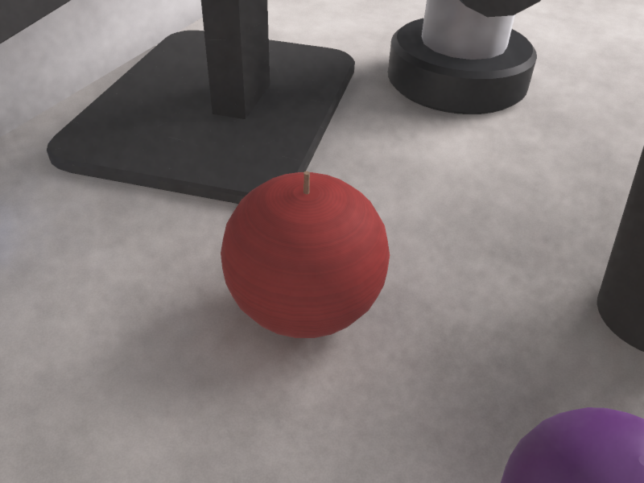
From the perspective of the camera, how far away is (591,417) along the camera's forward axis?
7.62 inches

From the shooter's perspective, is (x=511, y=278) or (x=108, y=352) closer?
(x=108, y=352)

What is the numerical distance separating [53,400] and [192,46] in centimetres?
34.5

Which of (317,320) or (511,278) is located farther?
(511,278)

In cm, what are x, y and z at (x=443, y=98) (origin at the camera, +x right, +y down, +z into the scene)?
(9.1, -10.7, 45.2)

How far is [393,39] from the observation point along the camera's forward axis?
48.3 centimetres

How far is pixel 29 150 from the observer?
40.6cm

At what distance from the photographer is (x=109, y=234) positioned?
0.344 meters

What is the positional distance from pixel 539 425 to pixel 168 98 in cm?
34.6

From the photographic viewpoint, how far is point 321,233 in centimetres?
24.7

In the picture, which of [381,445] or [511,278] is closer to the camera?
[381,445]

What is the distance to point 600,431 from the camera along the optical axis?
0.186 meters

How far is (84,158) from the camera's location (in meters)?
0.383

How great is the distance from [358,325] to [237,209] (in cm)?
8.4

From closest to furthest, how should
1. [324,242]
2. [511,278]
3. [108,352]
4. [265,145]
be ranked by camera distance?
[324,242], [108,352], [511,278], [265,145]

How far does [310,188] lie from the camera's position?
10.30 inches

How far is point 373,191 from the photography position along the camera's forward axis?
0.383 metres

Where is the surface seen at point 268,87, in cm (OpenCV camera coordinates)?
(-4.1, -11.8, 46.3)

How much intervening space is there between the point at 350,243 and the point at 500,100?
0.850 ft

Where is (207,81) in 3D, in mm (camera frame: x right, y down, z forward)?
(-88, -123, 467)

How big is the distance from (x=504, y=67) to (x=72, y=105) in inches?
12.67

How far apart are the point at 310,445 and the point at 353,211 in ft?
0.325

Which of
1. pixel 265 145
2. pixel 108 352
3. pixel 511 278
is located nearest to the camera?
pixel 108 352
